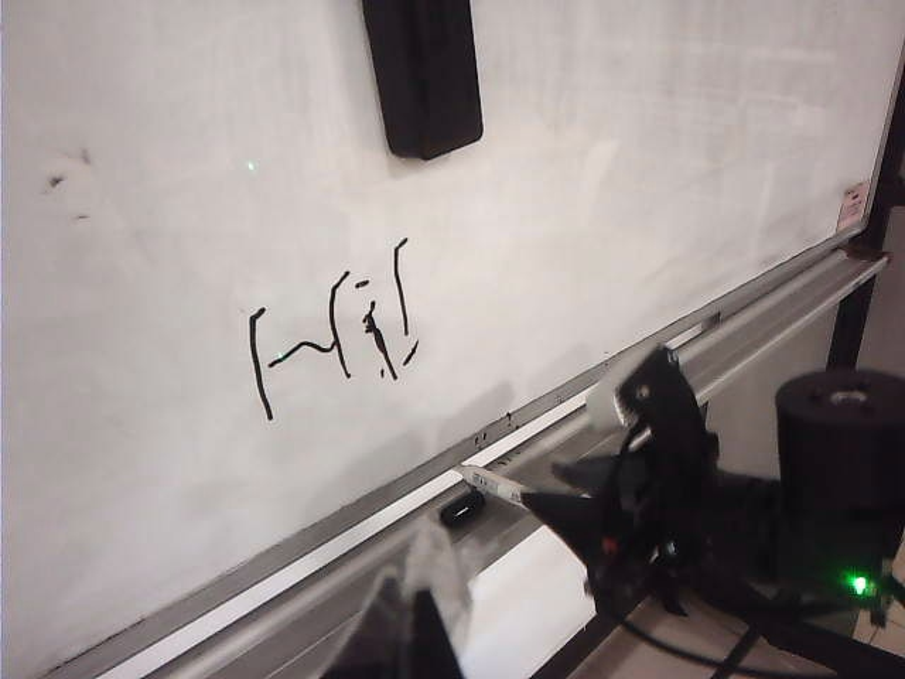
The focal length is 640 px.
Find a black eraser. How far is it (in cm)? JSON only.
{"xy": [422, 72], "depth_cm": 32.0}
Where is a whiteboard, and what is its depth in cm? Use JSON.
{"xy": [637, 170], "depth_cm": 52.7}
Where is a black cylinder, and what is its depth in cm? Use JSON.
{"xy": [842, 453], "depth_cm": 28.2}
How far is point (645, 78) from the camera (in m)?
0.494
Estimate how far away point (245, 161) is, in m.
0.298
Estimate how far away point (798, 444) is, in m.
0.293
